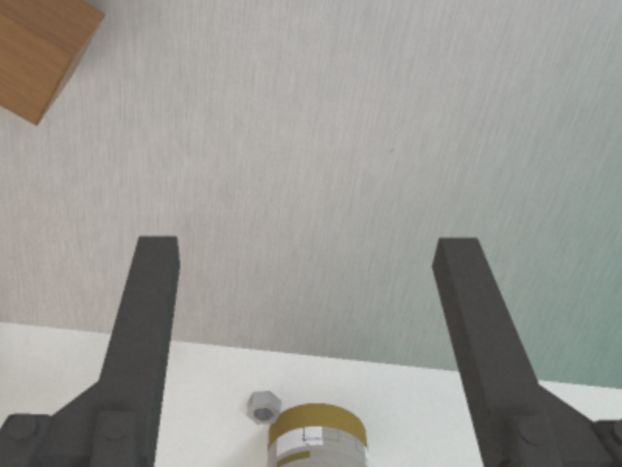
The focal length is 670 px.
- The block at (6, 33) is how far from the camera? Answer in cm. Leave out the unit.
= 19.3
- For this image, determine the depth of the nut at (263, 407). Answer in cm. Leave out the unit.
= 35.1
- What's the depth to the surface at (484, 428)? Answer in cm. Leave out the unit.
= 11.9
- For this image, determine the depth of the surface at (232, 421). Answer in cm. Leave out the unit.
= 37.1
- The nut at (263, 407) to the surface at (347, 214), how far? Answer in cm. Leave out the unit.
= 12.2
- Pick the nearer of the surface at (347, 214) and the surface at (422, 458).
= surface at (347, 214)
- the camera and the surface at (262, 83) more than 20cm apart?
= Yes.
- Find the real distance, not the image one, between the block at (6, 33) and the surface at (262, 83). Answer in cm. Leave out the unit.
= 9.5
